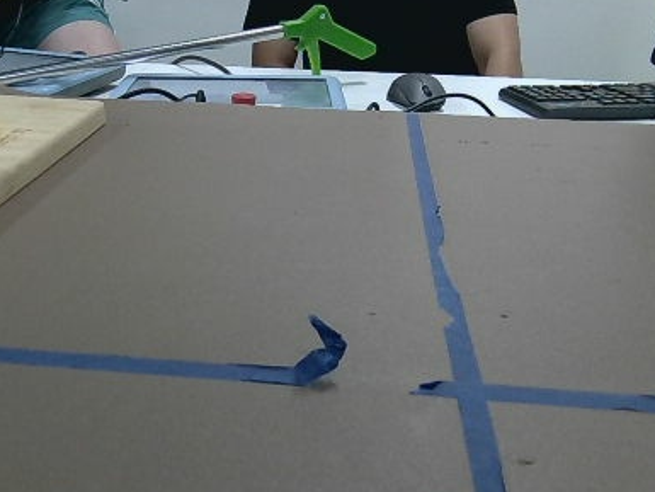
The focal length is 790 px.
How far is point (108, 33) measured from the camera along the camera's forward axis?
1.556m

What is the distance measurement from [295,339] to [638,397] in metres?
0.126

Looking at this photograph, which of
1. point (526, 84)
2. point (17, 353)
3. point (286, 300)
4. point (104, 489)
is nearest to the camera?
point (104, 489)

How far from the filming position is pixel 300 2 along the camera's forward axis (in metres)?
1.521

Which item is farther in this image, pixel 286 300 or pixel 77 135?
pixel 77 135

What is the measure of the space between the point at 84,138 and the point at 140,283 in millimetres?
227

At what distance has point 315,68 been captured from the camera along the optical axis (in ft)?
3.942

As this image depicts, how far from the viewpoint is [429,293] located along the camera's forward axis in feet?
1.160

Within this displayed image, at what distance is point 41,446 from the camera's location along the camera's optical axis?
0.241 m

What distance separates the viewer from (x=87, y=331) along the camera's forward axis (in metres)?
0.306

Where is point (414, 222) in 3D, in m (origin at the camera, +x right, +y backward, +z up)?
(0.047, -0.432, 0.013)

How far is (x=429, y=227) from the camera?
0.425 metres

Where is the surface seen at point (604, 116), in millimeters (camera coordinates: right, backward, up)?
(370, -1082, 174)

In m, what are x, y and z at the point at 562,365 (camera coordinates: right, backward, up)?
(0.088, -0.306, -0.045)

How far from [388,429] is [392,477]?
23mm

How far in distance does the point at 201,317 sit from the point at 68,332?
0.175ft

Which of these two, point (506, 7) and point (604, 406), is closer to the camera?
point (604, 406)

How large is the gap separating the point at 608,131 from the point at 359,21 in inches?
37.90

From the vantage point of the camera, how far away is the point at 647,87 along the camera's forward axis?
1.183 m

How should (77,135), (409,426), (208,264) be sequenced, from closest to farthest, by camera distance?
(409,426) → (208,264) → (77,135)

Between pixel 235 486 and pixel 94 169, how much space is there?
0.304 meters

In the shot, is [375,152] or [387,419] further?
[375,152]

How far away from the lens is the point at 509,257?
393mm
